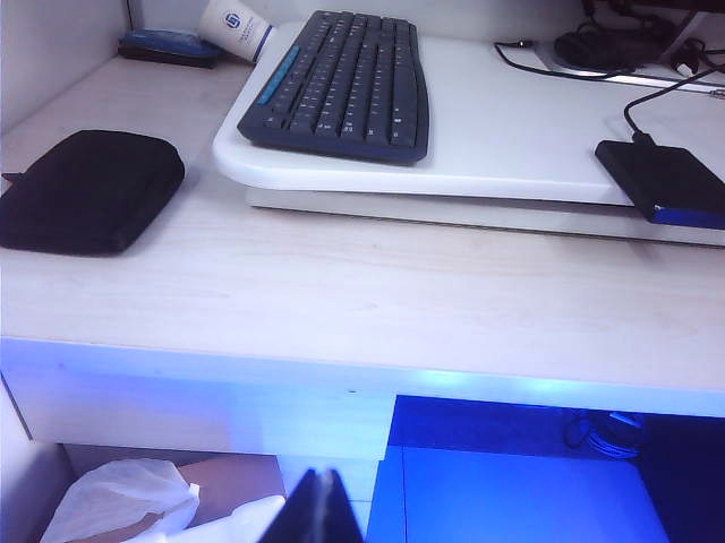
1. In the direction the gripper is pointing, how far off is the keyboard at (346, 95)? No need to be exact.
16 inches more.
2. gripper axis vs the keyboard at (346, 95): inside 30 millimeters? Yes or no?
yes
